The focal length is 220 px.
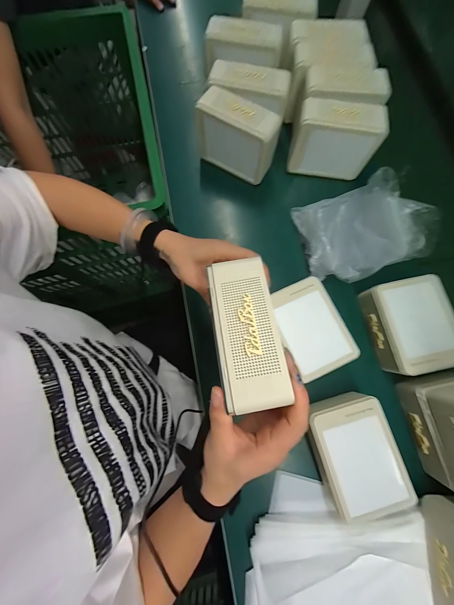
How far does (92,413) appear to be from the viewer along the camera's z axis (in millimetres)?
214

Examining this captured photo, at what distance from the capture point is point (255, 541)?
12.47 inches

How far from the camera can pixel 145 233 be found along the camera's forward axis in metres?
0.296

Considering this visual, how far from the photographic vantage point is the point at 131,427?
236 mm

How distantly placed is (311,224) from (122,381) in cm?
37.0

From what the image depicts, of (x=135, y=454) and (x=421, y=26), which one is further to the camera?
(x=421, y=26)

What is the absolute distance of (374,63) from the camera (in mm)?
378

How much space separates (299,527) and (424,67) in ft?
3.670

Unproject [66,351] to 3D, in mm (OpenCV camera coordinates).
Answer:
(-172, 52, 239)

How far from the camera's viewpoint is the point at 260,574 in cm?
31.0

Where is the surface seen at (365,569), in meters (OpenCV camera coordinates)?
(0.183, 0.352, 0.295)

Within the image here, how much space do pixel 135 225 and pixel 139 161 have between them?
0.648 meters

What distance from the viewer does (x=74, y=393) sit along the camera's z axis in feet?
0.688

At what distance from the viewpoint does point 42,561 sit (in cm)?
14.0

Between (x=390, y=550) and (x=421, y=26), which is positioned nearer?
(x=390, y=550)

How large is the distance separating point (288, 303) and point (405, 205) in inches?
10.52

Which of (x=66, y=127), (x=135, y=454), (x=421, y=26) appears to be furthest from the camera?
(x=421, y=26)

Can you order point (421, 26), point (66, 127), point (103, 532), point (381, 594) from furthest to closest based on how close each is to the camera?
1. point (421, 26)
2. point (66, 127)
3. point (381, 594)
4. point (103, 532)

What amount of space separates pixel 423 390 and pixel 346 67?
0.525 meters

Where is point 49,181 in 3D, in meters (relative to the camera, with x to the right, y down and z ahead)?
(-0.228, -0.156, 0.288)

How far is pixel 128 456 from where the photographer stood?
212mm

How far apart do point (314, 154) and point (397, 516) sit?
22.90 inches

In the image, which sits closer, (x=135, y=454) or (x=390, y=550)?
(x=135, y=454)
